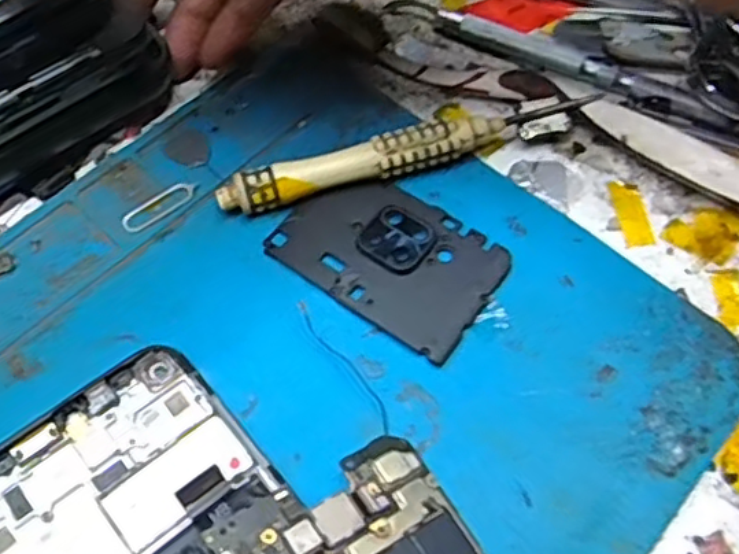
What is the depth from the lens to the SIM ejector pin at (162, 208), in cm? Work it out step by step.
Edges: (122, 229), (195, 185)
Actual size parallel to the image plane ~ 2.7 cm
Size in the image = sqrt((195 - 122)**2 + (229 - 185)**2) = 85 px
Focal length ~ 780 px
Depth = focal length * actual size / size in the image = 780 * 2.7 / 85 = 24.8 cm
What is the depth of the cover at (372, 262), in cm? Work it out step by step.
Edges: (295, 205), (475, 320)
Actual size parallel to the image plane ~ 6.6 cm
Size in the image = sqrt((475 - 295)**2 + (320 - 205)**2) = 214 px
Depth = focal length * actual size / size in the image = 780 * 6.6 / 214 = 24.1 cm
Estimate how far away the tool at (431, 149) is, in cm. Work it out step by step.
Edges: (216, 203), (603, 97)
Actual size parallel to the image plane ~ 13.0 cm
Size in the image = sqrt((603 - 216)**2 + (203 - 97)**2) = 401 px
Depth = focal length * actual size / size in the image = 780 * 13.0 / 401 = 25.3 cm
